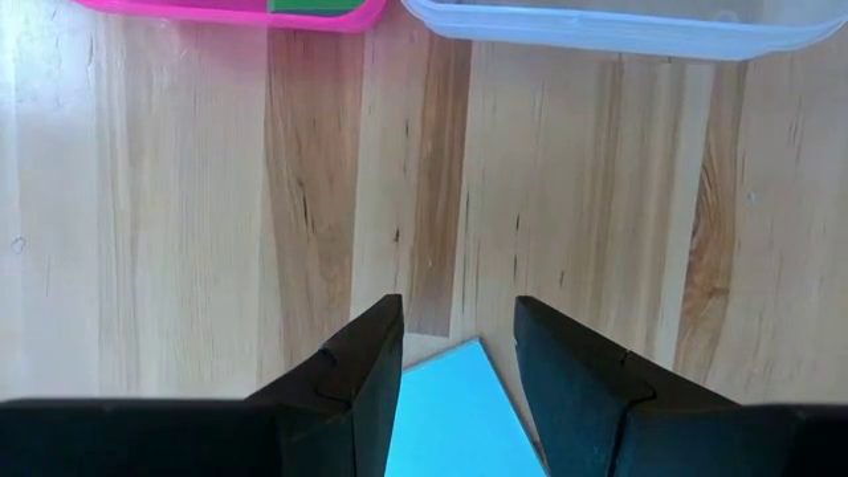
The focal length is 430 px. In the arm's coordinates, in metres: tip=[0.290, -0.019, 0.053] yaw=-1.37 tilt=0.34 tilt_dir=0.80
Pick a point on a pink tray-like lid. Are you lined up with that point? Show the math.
Pink tray-like lid: at (351, 21)
Spot straight below the gripper: (484, 279)
Error right in the image ≈ -0.049 m
Error up in the image ≈ 0.098 m
Image right, in the arm's axes = (cos(yaw), sin(yaw)) = (cos(-1.37), sin(-1.37)) = (0.199, -0.980)
Image up, in the arm's axes = (-sin(yaw), cos(yaw)) = (0.980, 0.199)
Move = error right × image right + error up × image up = -0.049 × (0.199, -0.980) + 0.098 × (0.980, 0.199) = (0.086, 0.068) m
New position = tip + move = (0.290, -0.019) + (0.086, 0.068) = (0.376, 0.049) m
Length of the move = √(0.086² + 0.068²) = 0.110 m
Lined up (within 0.02 m)? 0.110 ≥ 0.02, so no
